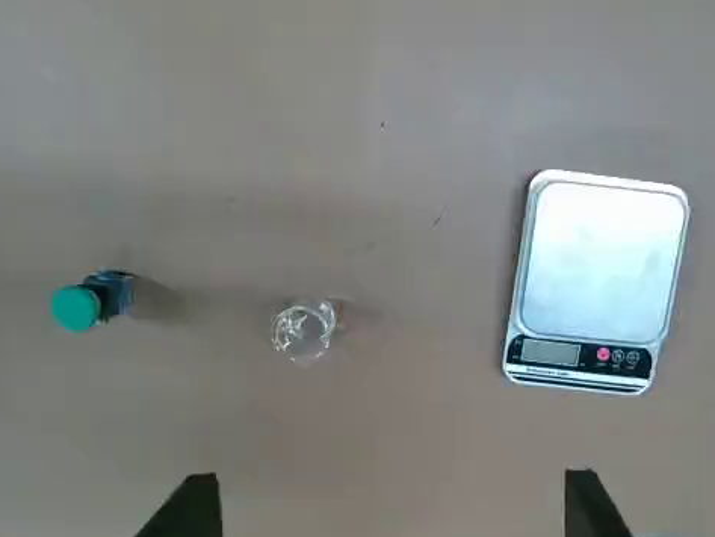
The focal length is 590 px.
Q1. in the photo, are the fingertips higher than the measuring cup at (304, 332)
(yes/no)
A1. No.

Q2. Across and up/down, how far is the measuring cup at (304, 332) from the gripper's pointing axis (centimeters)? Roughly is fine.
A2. 11 centimeters to the left; 5 centimeters down.

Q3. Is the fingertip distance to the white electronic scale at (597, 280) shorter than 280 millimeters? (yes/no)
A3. No.

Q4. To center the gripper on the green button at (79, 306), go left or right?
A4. Left.

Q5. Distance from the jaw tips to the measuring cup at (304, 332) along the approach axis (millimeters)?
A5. 406 millimeters.

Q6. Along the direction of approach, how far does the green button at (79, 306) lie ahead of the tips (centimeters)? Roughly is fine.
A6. 32 centimeters.

